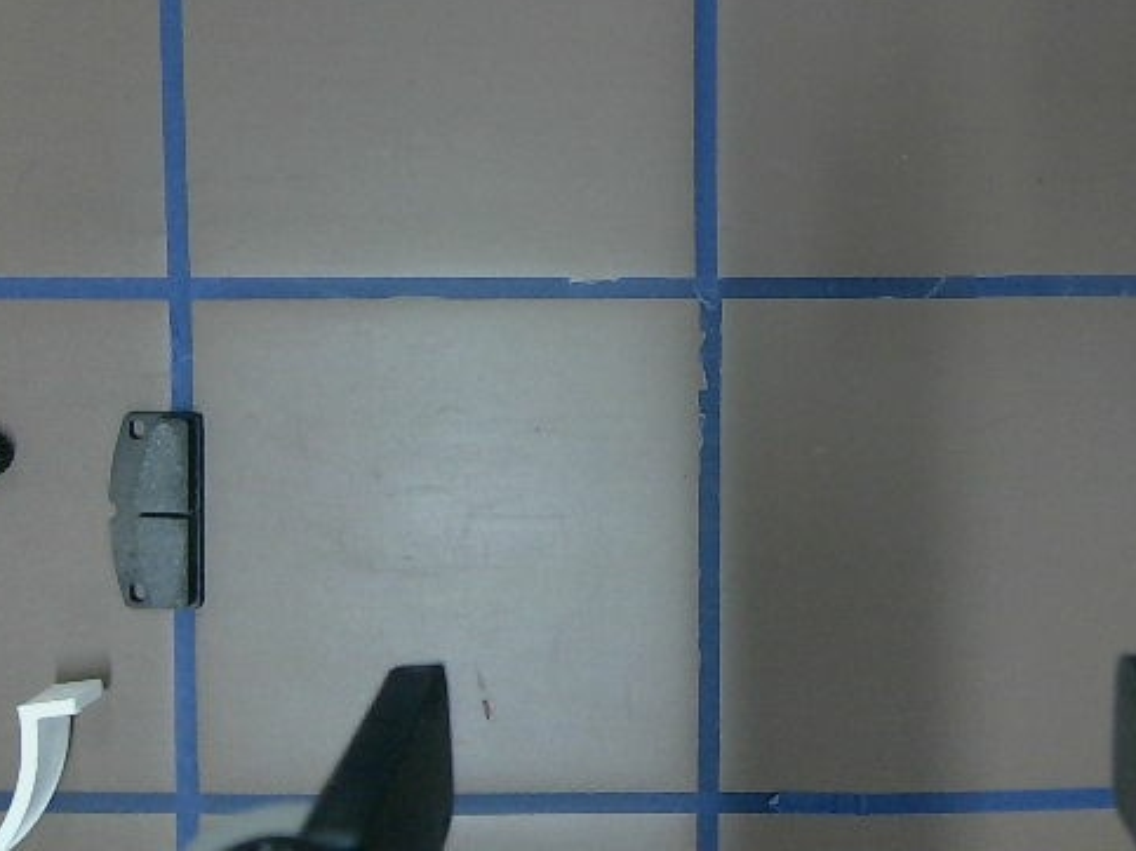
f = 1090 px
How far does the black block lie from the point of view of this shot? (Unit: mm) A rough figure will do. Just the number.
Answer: 489
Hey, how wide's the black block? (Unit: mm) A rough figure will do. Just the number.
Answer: 43
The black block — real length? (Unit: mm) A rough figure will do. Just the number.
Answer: 90
